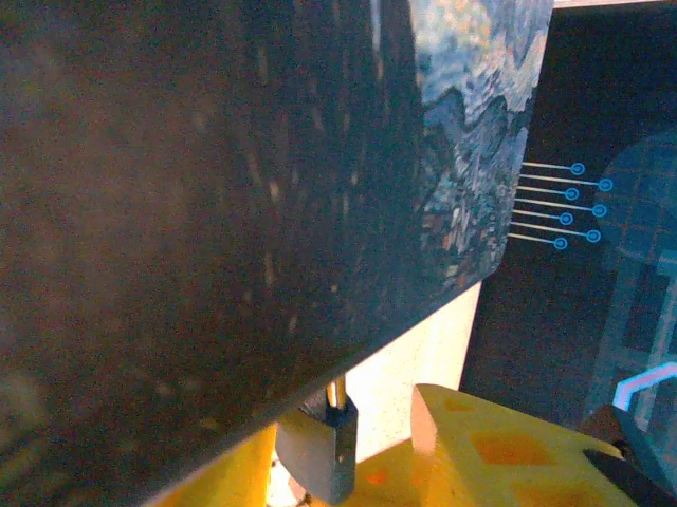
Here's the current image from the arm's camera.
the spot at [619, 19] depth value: 0.574 metres
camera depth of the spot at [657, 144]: 0.551 metres
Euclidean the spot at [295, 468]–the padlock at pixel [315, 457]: 0.010 metres
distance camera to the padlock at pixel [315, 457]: 0.089 metres
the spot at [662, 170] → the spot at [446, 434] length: 0.653 metres
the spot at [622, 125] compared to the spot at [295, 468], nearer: The spot at [295, 468]
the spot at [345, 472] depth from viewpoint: 0.092 metres
